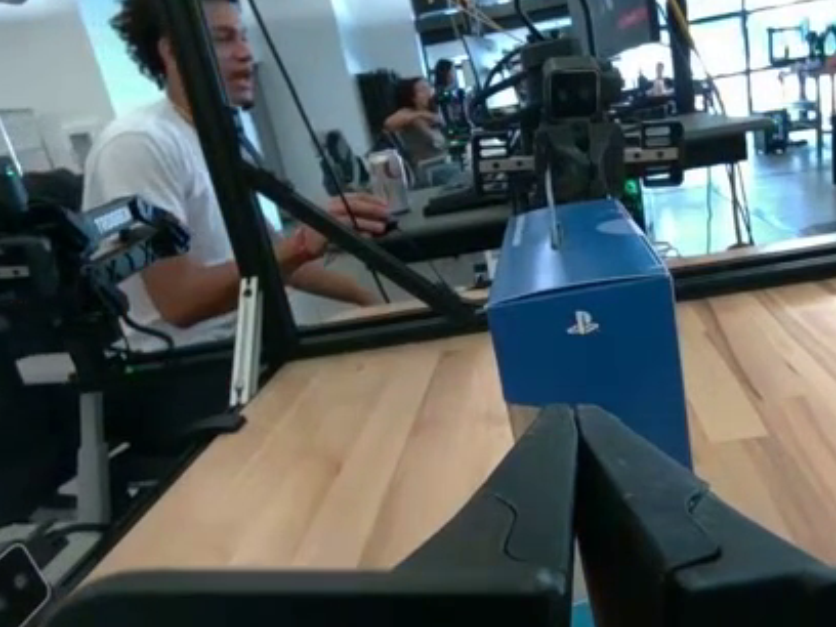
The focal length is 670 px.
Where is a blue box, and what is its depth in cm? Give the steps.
Position in the image: (582, 298)
Opposite edges: (494, 350), (675, 330)
Apparent size = sqrt((675 - 494)^2 + (350 - 330)^2) = 182 px
True size: about 6.4 cm
Depth = focal length * true size / apparent size = 670 * 6.4 / 182 = 23.6 cm
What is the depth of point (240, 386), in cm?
68.9
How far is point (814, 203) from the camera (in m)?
4.194
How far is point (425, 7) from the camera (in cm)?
449.9
